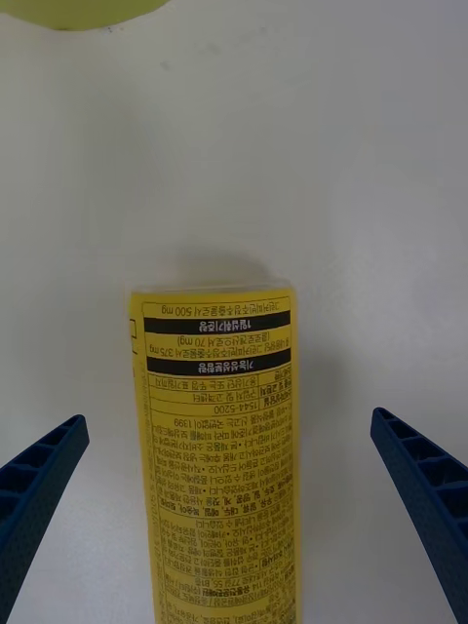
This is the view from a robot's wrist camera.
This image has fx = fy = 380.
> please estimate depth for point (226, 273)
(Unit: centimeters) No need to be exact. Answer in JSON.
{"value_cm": 18}
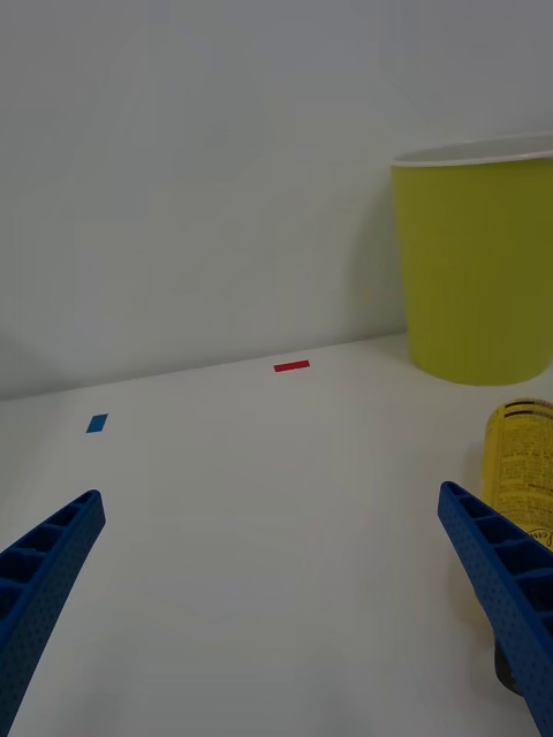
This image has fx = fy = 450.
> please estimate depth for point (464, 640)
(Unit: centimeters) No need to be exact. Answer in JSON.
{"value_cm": 26}
